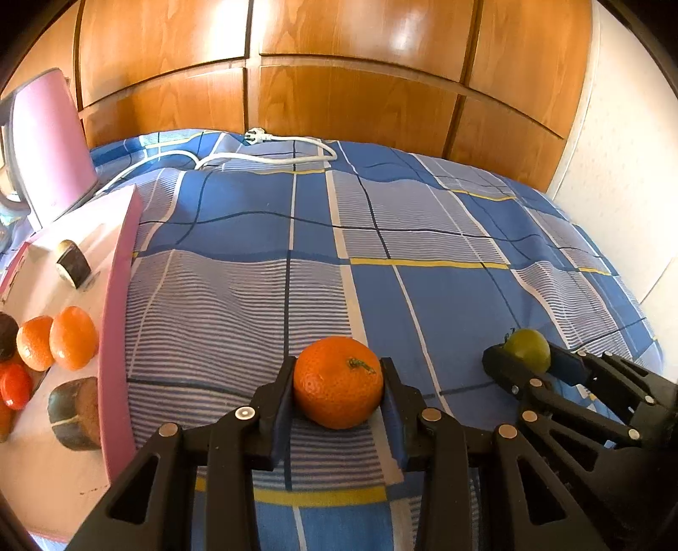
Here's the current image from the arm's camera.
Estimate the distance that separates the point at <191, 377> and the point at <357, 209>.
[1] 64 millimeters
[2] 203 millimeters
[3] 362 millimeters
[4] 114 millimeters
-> [2]
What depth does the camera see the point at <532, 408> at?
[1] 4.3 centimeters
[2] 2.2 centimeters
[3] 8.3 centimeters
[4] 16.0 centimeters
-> [3]
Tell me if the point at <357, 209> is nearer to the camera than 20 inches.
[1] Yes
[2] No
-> [1]
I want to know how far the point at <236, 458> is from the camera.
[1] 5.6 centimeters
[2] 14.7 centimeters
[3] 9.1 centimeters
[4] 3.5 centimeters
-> [1]
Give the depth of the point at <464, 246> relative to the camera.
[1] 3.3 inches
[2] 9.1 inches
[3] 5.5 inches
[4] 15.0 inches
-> [2]
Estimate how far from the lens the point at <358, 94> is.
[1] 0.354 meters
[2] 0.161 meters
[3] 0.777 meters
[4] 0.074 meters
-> [1]
